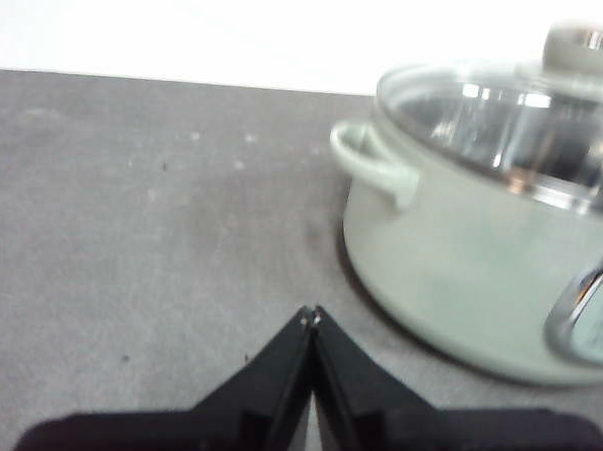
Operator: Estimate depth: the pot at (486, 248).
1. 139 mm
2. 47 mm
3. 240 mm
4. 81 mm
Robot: 3
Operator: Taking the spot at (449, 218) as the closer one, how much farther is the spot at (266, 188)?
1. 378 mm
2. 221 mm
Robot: 2
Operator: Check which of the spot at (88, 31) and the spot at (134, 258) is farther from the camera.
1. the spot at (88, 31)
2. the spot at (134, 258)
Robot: 1
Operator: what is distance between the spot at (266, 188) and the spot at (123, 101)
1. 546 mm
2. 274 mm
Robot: 2
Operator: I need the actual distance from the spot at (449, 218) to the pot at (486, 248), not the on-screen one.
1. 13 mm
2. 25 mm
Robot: 2
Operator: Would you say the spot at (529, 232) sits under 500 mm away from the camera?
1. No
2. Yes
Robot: 2
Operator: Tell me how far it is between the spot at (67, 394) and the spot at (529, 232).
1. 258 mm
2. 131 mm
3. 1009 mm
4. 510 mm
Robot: 1
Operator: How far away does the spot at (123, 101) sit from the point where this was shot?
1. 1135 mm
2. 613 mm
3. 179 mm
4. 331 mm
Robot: 2
